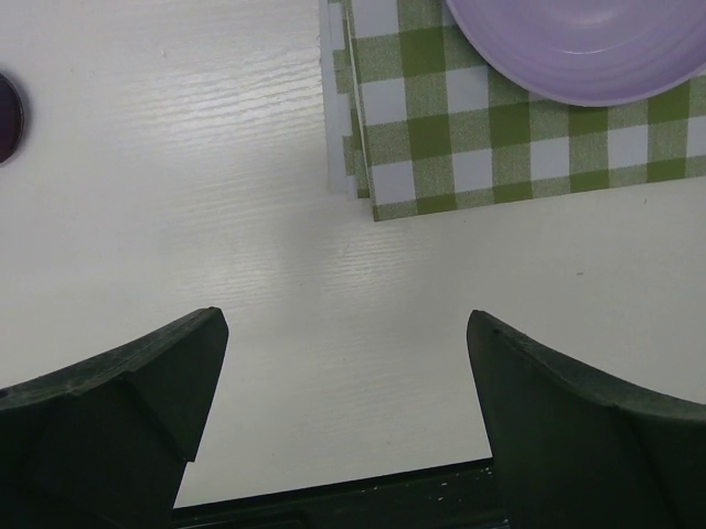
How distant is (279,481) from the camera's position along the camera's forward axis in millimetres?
334

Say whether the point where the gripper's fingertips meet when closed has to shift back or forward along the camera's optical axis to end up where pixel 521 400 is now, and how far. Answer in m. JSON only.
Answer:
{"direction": "back", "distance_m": 0.051}

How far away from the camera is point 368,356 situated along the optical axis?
306 millimetres

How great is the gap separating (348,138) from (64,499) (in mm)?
226

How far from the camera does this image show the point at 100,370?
3.49 inches

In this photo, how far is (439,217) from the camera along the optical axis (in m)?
0.279

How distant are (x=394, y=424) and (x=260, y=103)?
24.2cm

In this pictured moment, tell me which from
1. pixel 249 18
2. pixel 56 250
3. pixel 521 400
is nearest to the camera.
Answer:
pixel 521 400

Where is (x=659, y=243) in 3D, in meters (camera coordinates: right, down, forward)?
(0.208, -0.018, 0.294)

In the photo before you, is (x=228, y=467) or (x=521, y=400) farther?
(x=228, y=467)

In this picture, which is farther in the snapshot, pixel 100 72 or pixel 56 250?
pixel 56 250

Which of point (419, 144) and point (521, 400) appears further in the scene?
point (419, 144)

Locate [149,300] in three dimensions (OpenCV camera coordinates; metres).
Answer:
(-0.137, 0.021, 0.283)

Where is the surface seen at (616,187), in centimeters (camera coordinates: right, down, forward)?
(16.7, -5.2, 27.6)

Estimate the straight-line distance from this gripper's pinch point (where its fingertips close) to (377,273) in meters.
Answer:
0.140

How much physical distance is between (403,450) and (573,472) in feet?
0.915

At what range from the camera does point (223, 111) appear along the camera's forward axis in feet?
0.826

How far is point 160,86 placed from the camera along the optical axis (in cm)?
24.5

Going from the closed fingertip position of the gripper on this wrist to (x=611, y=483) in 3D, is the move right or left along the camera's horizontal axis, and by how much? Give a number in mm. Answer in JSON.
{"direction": "right", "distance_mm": 42}

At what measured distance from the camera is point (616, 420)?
62 mm

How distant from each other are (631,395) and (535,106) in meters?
0.229

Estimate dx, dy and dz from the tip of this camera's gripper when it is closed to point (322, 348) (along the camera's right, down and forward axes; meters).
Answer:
(-0.020, 0.040, 0.152)

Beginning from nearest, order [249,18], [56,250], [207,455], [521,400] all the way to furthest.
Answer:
[521,400] < [249,18] < [56,250] < [207,455]

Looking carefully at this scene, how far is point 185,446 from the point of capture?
0.382 ft

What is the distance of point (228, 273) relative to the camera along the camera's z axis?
0.281m

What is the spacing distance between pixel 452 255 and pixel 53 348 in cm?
27.6

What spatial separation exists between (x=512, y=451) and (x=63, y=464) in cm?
9.3
